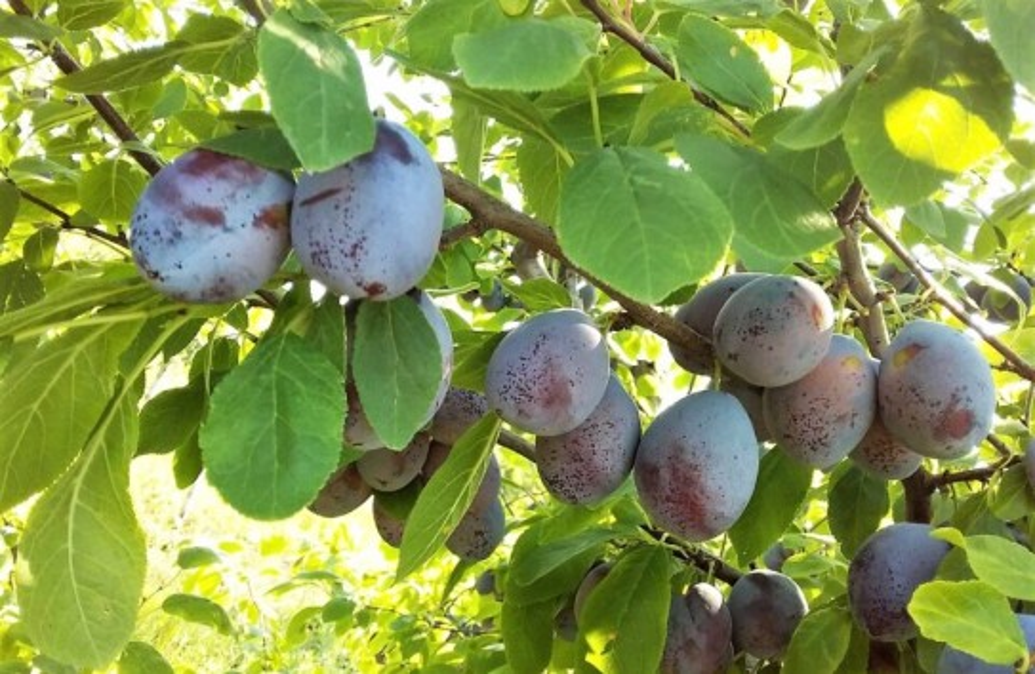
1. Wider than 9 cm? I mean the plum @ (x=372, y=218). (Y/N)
N
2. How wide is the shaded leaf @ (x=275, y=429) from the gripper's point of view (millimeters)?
approx. 36 mm
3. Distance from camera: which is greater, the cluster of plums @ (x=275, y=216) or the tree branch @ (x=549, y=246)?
the tree branch
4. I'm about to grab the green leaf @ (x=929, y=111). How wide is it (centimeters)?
approx. 3.7 cm
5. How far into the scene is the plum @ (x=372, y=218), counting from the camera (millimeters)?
approx. 433 mm
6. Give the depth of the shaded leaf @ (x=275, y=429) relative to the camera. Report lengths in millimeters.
approx. 445 mm
